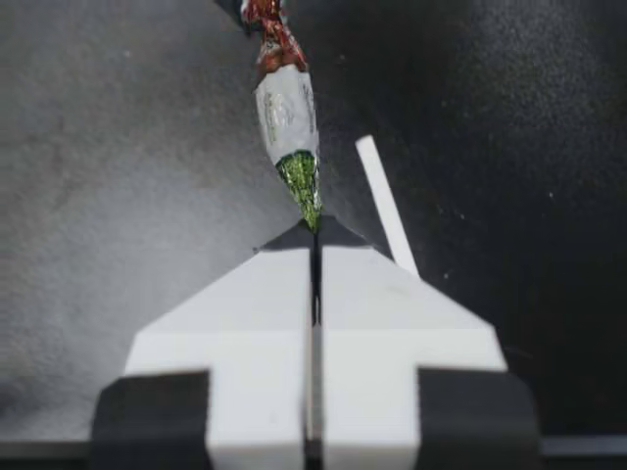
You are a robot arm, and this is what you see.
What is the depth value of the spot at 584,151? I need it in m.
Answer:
~0.302 meters
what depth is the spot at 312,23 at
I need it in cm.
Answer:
~35.3 centimeters
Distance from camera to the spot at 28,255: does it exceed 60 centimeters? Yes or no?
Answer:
No
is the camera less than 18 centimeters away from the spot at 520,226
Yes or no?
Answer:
No
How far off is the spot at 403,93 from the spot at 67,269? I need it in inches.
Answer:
~8.9 inches
